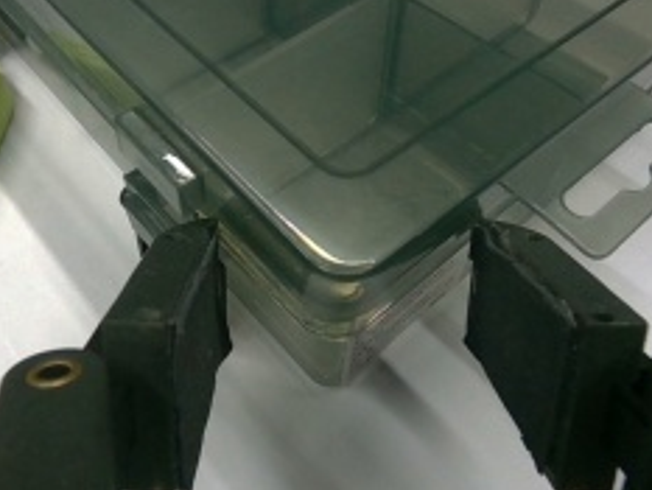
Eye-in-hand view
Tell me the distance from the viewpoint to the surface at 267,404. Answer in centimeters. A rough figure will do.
Looks like 12 cm.
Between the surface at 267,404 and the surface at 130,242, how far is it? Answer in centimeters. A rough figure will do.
Around 5 cm.
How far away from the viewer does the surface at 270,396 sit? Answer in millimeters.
The surface at 270,396 sits about 123 mm away.
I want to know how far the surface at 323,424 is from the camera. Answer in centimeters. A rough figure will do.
I'd say 12 cm.
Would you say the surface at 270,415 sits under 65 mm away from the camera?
No.
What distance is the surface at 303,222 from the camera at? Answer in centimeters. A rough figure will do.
9 cm from the camera.
